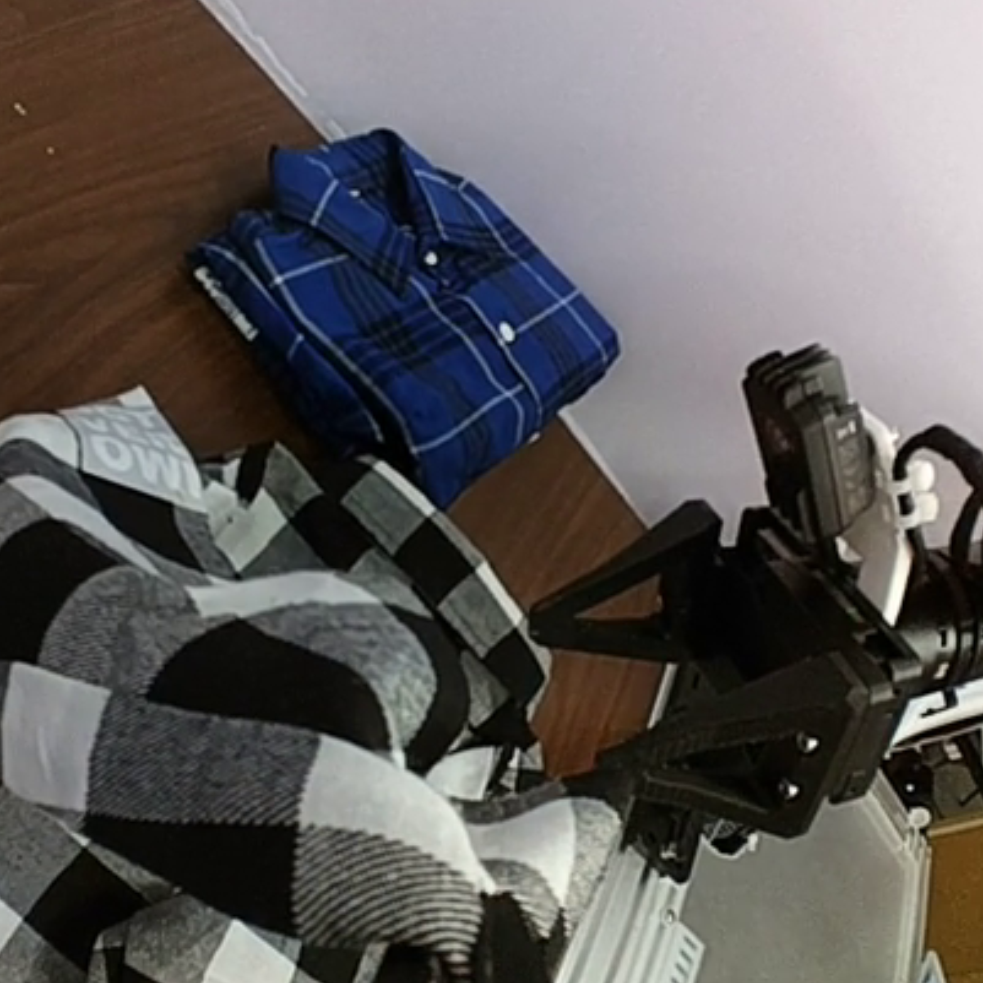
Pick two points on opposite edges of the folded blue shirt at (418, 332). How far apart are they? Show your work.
Physical size ~ 22.9 cm
Edge pixels: (270, 184), (528, 443)
Apparent size = sqrt((528 - 270)**2 + (443 - 184)**2) = 366 px
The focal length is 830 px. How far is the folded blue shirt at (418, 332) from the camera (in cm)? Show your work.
Distance = focal length * physical size / apparent size = 830 * 22.9 / 366 = 51.9 cm
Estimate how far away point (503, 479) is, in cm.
56.2
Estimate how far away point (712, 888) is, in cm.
54.4
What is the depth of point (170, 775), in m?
0.102
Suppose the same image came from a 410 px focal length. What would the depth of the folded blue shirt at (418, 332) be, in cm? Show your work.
Distance = focal length * physical size / apparent size = 410 * 22.9 / 366 = 25.7 cm
